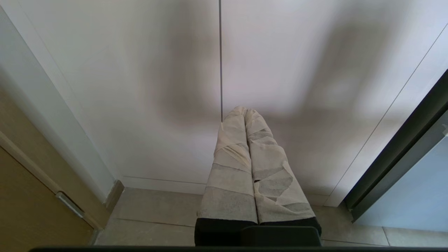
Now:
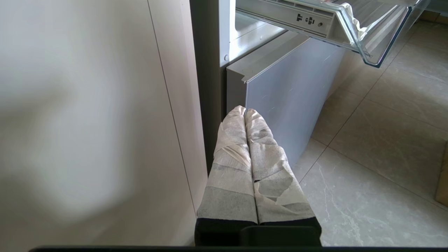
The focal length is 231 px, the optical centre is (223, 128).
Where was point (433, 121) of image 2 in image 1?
out of view
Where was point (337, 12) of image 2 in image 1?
out of view
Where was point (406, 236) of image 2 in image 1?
out of view
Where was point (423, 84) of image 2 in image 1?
out of view
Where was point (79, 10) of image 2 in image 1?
out of view
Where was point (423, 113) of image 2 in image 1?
out of view
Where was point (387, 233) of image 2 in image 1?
out of view
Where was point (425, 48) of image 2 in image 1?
out of view
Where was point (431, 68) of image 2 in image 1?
out of view
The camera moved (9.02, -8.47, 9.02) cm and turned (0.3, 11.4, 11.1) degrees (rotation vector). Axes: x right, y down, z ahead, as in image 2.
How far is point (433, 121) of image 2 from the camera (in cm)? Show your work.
Match in image 1: out of view, so can't triangulate
Depth ≈ 144.7 cm
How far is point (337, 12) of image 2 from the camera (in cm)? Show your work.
Match in image 1: out of view, so can't triangulate
Depth ≈ 30.8 cm
